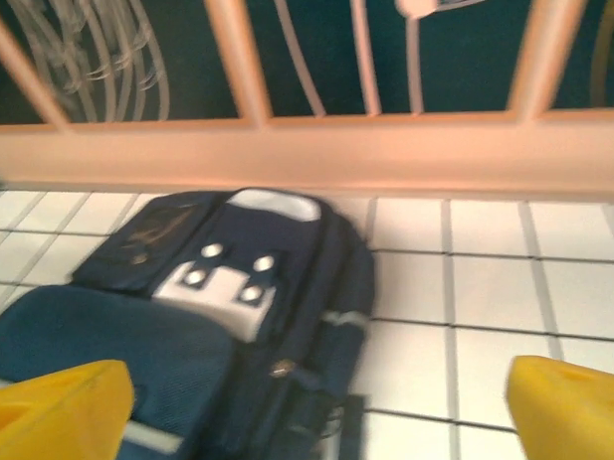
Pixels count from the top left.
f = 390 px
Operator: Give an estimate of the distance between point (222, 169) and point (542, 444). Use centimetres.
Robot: 60.3
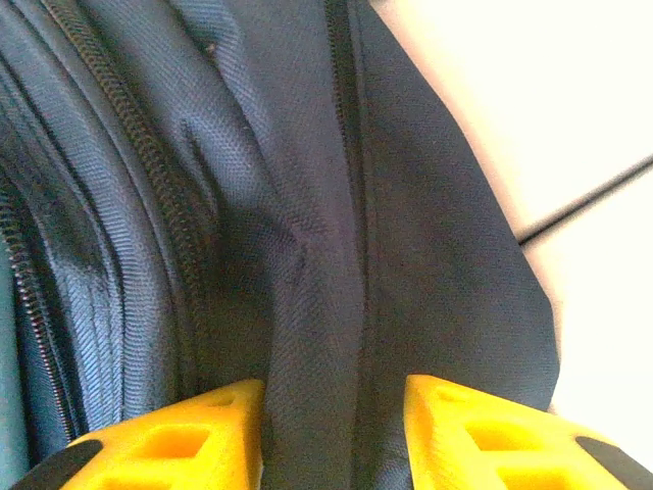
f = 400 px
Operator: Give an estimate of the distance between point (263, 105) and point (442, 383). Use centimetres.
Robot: 6.9
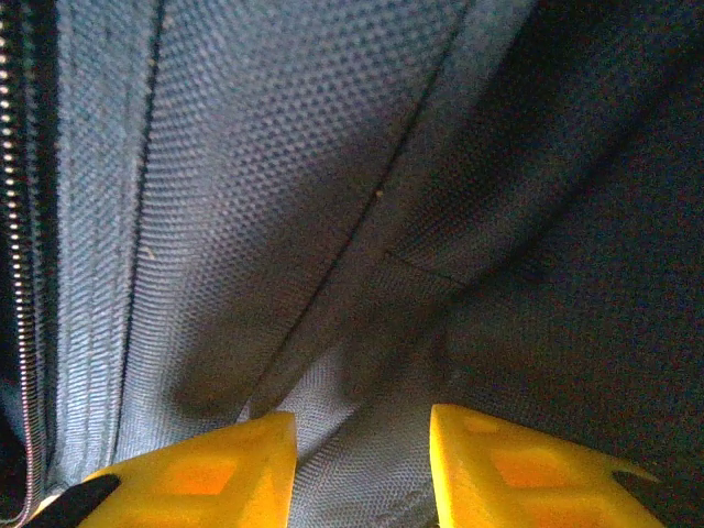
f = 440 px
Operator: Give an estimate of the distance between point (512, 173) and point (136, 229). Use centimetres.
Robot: 6.7
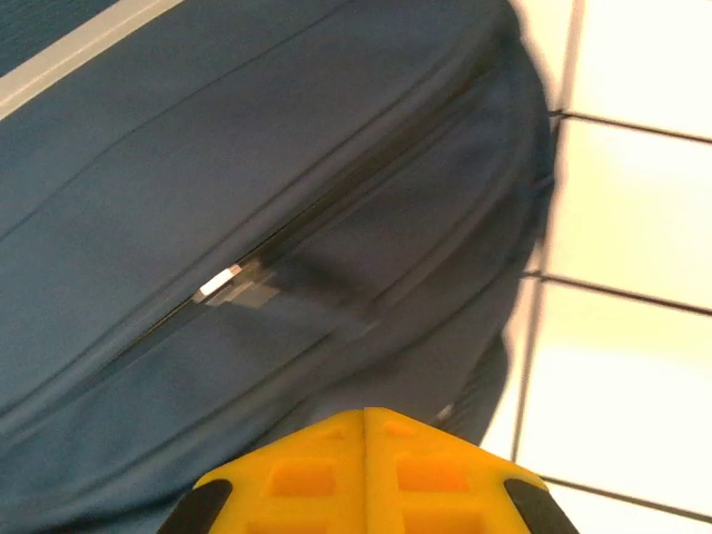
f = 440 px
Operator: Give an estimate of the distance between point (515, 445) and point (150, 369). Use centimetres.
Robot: 18.5
